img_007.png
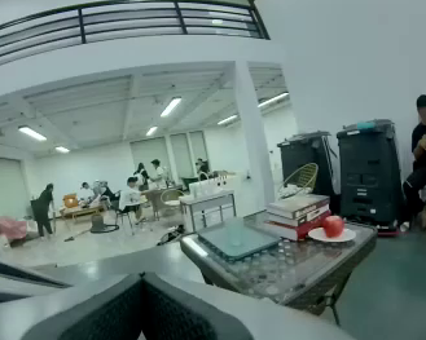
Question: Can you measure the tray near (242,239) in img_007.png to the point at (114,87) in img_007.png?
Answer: 3.27 m.

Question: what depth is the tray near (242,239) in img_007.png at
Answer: 0.81 m.

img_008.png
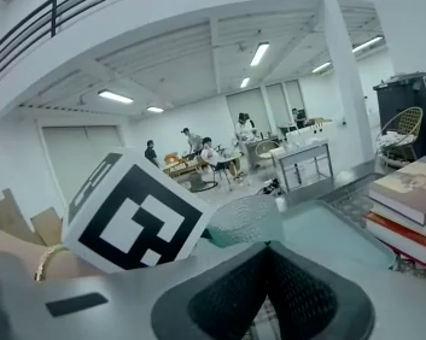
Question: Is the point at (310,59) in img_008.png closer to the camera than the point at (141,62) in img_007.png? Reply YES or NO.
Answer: NO.

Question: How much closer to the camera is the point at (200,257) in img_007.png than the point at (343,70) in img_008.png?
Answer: 0.99 m.

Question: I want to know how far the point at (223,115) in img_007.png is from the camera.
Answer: 6.01 m.

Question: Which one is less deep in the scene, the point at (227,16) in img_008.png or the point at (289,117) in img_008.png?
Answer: The point at (227,16) in img_008.png.

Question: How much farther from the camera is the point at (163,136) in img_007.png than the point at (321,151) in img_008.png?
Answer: 3.51 m.

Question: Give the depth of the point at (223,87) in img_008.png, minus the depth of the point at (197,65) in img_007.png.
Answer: 1.94 m.

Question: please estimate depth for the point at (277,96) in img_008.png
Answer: 4.58 m.

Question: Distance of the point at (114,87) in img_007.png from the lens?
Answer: 2.95 m.

